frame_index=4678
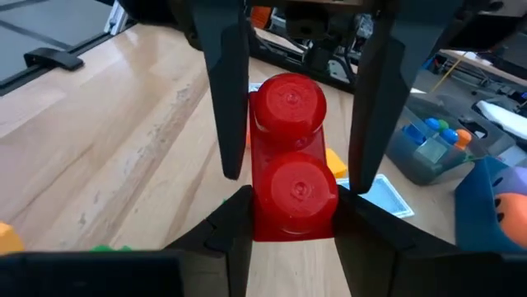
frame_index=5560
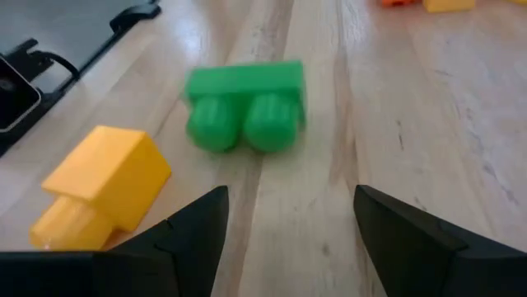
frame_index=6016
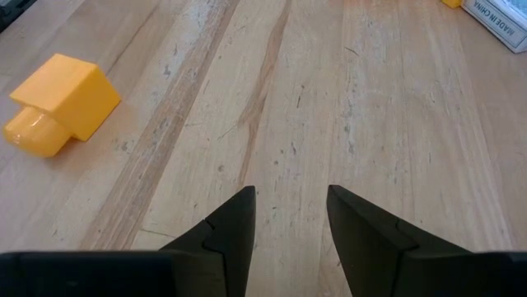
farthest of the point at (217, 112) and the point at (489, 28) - The point at (489, 28).
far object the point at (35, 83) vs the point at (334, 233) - The point at (35, 83).
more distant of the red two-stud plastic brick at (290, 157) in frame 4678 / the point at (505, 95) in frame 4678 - The point at (505, 95) in frame 4678.
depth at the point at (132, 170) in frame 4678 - 26.8 cm.
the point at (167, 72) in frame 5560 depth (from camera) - 22.1 cm.
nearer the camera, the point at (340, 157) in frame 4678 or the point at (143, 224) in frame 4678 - The point at (143, 224) in frame 4678.
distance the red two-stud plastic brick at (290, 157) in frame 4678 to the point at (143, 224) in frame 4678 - 19.3 cm.
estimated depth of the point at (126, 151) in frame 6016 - 16.2 cm.
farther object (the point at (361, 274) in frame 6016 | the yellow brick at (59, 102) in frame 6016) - The yellow brick at (59, 102) in frame 6016.
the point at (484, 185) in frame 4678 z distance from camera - 34.2 cm.
